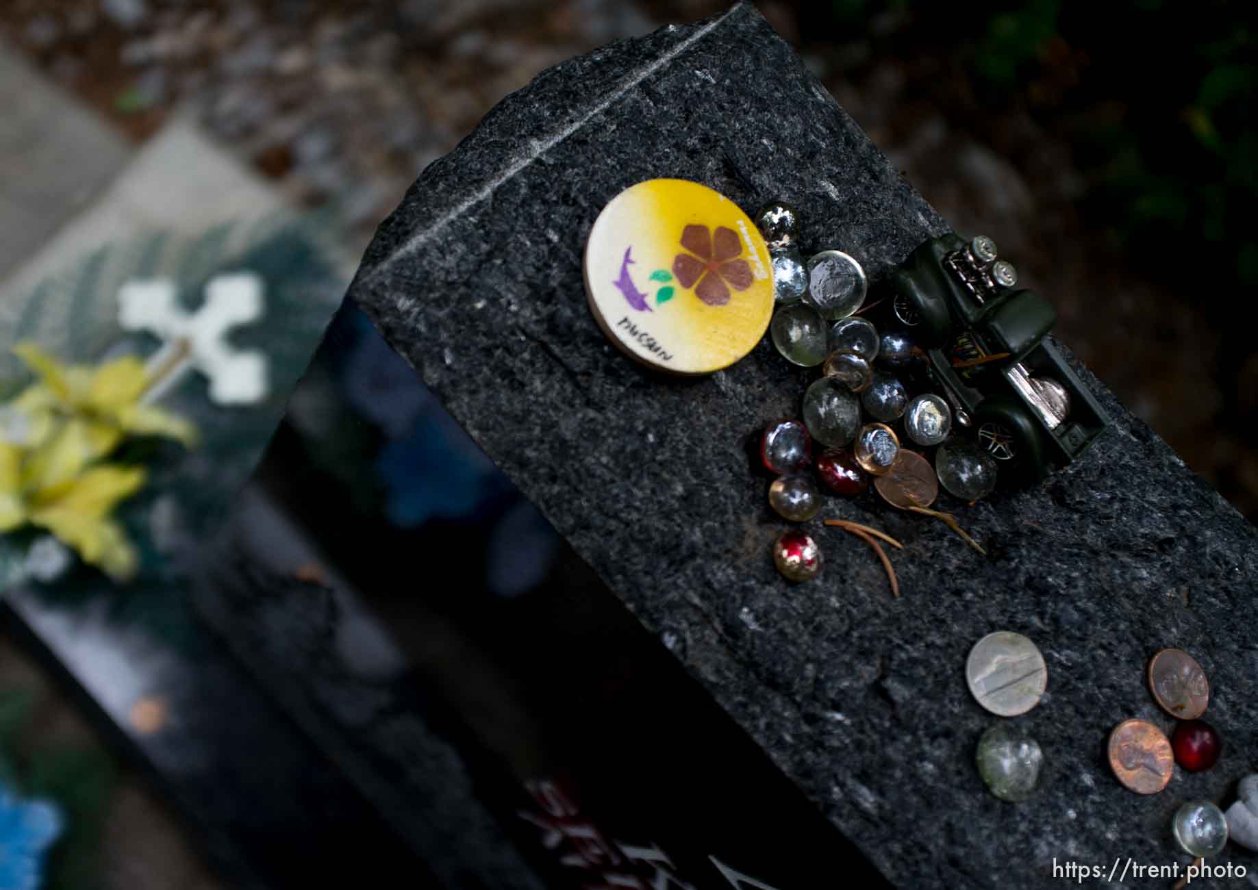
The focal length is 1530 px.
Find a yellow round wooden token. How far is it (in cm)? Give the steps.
Location: (678, 276)
Edges: (615, 198), (741, 356)
Apparent span = sqrt((741 - 615)^2 + (356 - 198)^2) = 202 px
Real span ≈ 5.8 cm
Distance = focal length * real span / apparent span = 1530 * 5.8 / 202 = 43.9 cm
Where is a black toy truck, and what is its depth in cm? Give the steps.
Location: (995, 354)
Edges: (922, 244), (1065, 463)
Apparent span = sqrt((1065 - 922)^2 + (463 - 244)^2) = 262 px
Real span ≈ 7.9 cm
Distance = focal length * real span / apparent span = 1530 * 7.9 / 262 = 46.1 cm
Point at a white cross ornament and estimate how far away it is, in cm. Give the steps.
Location: (200, 335)
Edges: (120, 288), (267, 375)
Apparent span = sqrt((267 - 120)^2 + (375 - 288)^2) = 171 px
Real span ≈ 8.0 cm
Distance = focal length * real span / apparent span = 1530 * 8.0 / 171 = 71.6 cm
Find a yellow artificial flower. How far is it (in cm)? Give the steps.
Location: (92, 404)
Edges: (27, 387), (195, 429)
Apparent span = sqrt((195 - 27)^2 + (429 - 387)^2) = 173 px
Real span ≈ 7.5 cm
Distance = focal length * real span / apparent span = 1530 * 7.5 / 173 = 66.3 cm
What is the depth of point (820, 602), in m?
0.449
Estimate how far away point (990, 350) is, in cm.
45.8
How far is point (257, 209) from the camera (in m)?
0.785
